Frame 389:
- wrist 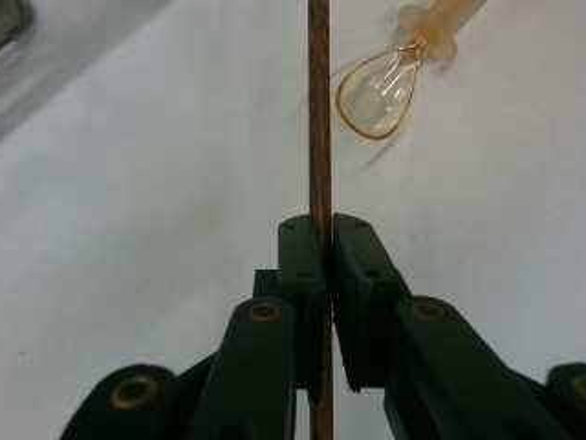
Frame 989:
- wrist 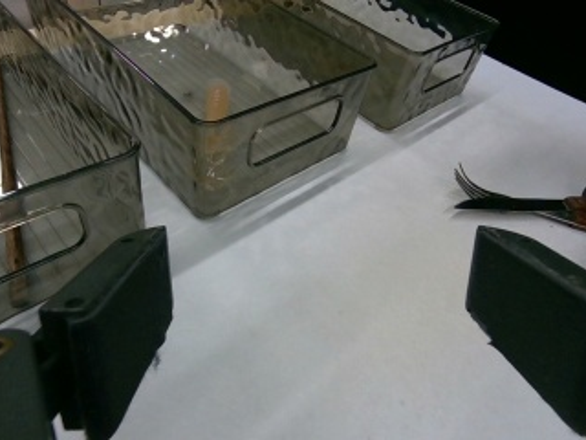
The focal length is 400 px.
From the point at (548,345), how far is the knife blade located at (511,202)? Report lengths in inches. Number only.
10.8
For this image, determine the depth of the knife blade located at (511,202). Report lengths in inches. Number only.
12.3
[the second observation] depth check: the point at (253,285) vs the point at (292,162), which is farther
point at (292,162)
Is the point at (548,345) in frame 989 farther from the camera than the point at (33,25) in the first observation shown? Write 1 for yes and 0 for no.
0
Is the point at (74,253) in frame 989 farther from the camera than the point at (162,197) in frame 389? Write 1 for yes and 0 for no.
1
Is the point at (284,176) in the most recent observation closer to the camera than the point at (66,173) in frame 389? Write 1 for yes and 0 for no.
0
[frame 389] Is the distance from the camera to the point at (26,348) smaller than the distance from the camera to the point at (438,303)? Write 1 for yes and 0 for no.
0
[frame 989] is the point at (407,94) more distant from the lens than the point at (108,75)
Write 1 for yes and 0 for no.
1
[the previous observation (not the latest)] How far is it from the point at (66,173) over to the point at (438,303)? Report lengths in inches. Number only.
5.3
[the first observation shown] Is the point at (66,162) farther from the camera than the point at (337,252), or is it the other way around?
point at (66,162)
